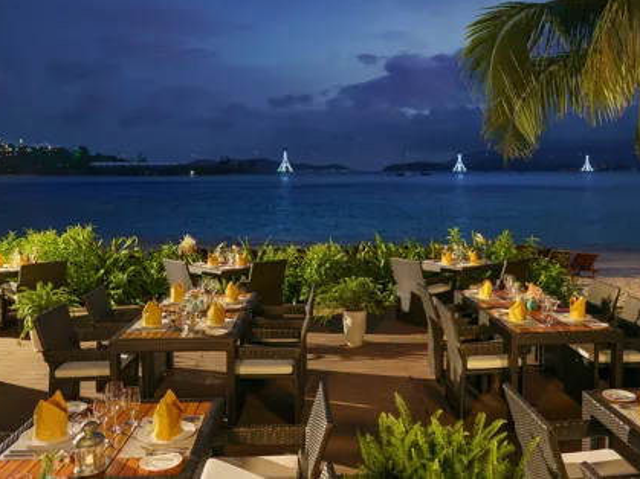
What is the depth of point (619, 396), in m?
3.45
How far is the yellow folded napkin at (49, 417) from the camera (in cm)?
277.7
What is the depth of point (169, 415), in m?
2.81
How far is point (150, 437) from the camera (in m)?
2.85
